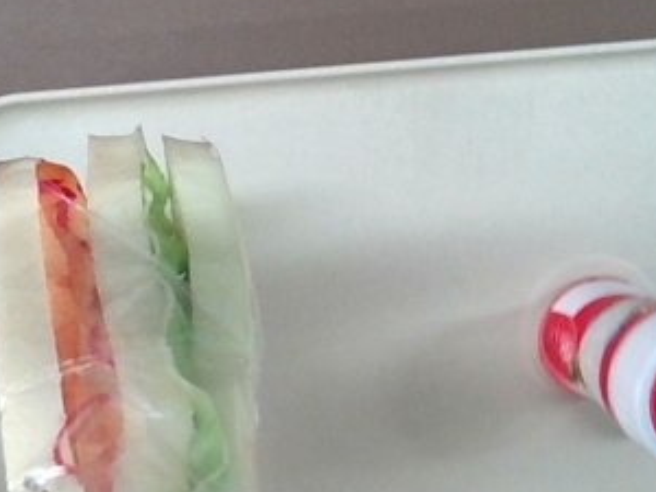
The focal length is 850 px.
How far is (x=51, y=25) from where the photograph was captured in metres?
0.312

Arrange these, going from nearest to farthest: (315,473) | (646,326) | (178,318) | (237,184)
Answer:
(178,318) < (646,326) < (237,184) < (315,473)

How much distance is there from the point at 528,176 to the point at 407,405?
104mm

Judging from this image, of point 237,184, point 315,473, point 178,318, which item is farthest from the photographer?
point 315,473

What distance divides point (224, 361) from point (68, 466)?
0.032 meters

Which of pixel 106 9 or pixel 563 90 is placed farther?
pixel 563 90

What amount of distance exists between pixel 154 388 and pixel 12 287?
3.3 cm

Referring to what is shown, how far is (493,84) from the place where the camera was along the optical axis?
34.4 cm

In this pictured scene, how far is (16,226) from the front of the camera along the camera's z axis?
152 millimetres

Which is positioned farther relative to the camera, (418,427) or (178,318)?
(418,427)

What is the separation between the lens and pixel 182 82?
1.049ft

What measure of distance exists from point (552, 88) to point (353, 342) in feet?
0.415

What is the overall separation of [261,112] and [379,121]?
0.046 meters

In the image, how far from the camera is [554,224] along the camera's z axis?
35.6 cm

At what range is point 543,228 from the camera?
355 millimetres

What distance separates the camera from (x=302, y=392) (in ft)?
1.136

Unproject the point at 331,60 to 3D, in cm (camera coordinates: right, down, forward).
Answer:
(0.0, -7.2, 33.3)

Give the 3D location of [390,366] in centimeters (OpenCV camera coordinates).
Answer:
(2.4, 4.9, 35.2)

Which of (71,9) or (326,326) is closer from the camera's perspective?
(71,9)

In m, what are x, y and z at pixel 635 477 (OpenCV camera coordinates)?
(0.128, 0.099, 0.378)

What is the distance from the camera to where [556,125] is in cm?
35.1

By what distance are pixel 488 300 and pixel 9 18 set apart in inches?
8.60

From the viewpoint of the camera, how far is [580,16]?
13.72 inches
